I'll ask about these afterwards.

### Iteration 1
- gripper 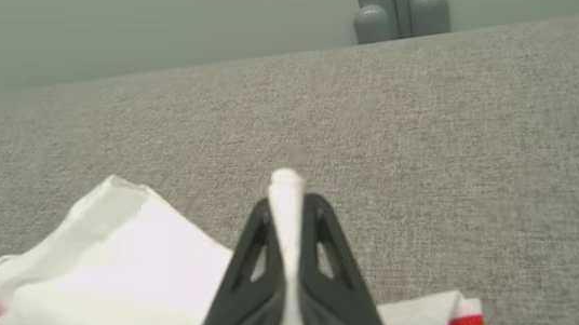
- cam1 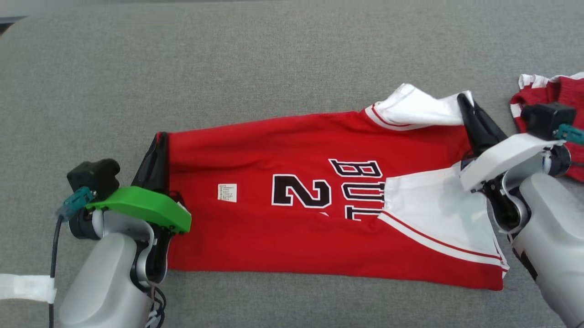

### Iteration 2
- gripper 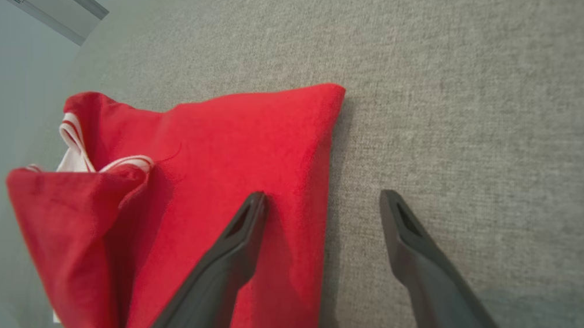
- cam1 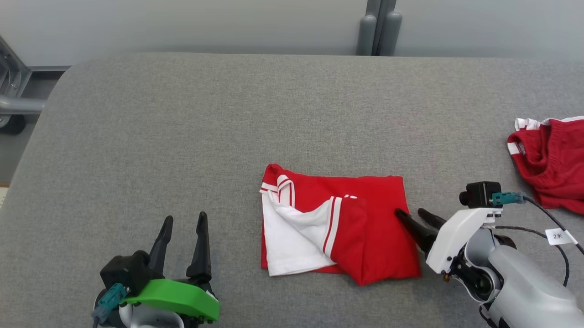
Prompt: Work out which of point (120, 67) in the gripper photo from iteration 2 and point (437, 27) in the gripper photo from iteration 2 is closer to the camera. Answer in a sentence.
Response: Point (120, 67) in the gripper photo from iteration 2 and point (437, 27) in the gripper photo from iteration 2 differ in depth, and the closer of them is point (437, 27) in the gripper photo from iteration 2.

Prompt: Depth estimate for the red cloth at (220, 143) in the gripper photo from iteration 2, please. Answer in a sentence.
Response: The red cloth at (220, 143) in the gripper photo from iteration 2 appears at a camera distance of 15.3 cm.

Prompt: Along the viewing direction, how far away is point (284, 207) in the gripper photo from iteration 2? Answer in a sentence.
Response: Relative to the camera, point (284, 207) in the gripper photo from iteration 2 sits at a depth of 11.8 cm.

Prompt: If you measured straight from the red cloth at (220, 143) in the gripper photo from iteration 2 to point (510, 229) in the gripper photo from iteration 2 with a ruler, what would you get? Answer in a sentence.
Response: The distance separating the red cloth at (220, 143) in the gripper photo from iteration 2 and point (510, 229) in the gripper photo from iteration 2 is roughly 13.1 cm.

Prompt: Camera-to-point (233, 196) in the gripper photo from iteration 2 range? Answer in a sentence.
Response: Relative to the camera, point (233, 196) in the gripper photo from iteration 2 sits at a depth of 13.6 cm.

